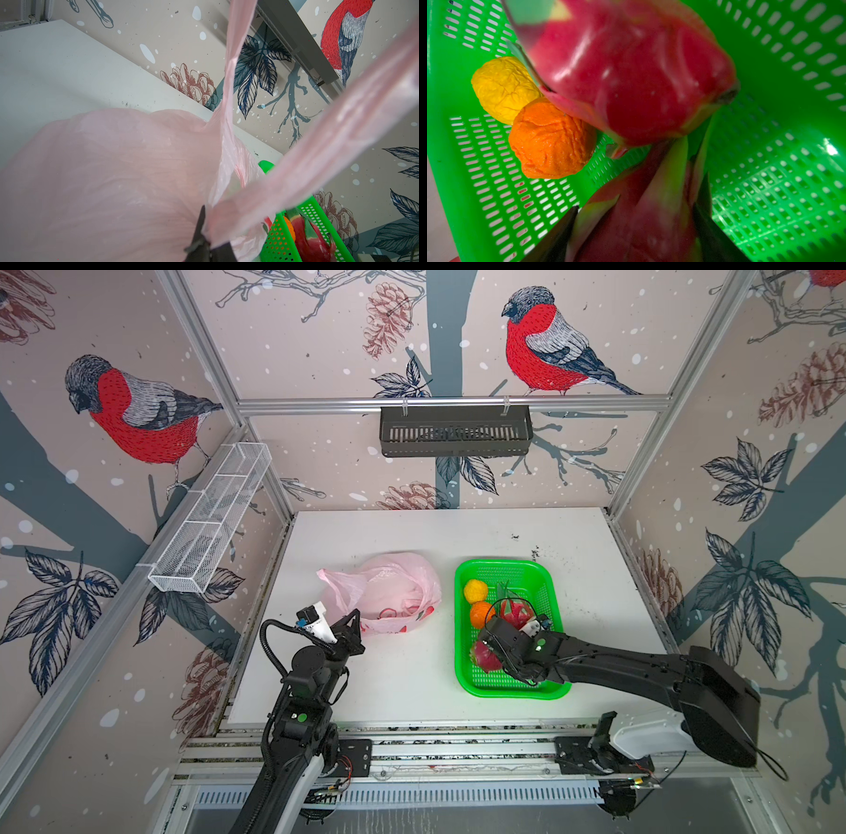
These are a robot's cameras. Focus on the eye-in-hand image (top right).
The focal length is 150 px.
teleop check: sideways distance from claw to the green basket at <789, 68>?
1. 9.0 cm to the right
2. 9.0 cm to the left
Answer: 1.
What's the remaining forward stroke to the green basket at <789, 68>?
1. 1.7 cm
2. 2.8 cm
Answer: 2.
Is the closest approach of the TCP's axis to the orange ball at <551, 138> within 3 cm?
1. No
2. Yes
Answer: 1.
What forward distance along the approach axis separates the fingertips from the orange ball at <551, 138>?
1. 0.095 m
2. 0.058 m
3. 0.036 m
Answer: 3.
